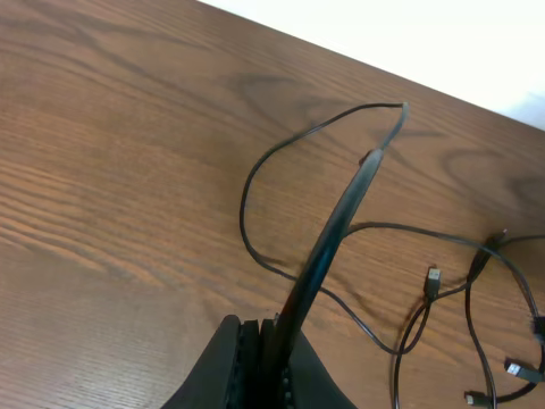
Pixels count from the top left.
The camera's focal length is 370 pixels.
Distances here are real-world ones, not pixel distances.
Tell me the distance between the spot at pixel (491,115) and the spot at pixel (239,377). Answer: Close to 589 mm.
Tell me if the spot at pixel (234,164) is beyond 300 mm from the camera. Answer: yes
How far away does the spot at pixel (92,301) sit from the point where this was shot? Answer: Estimated at 354 mm.
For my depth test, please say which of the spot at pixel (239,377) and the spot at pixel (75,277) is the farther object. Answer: Probably the spot at pixel (75,277).
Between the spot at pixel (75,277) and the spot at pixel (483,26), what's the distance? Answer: approx 511 mm
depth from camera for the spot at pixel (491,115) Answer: It's 538 mm away.
